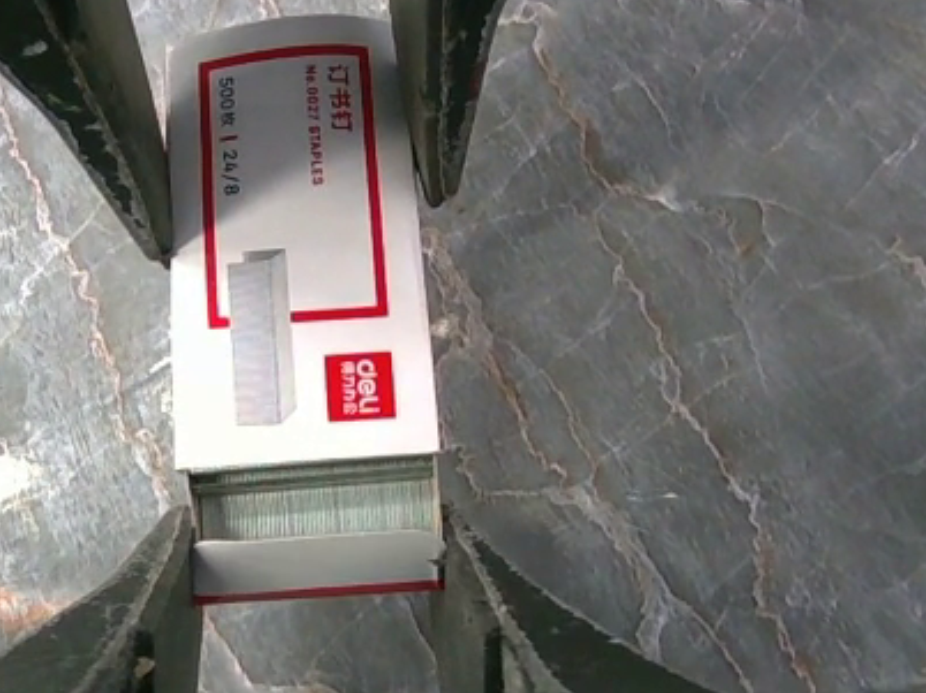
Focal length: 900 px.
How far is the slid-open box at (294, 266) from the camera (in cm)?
13.8
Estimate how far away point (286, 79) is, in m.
0.138
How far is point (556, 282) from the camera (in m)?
0.163
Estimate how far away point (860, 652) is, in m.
0.135
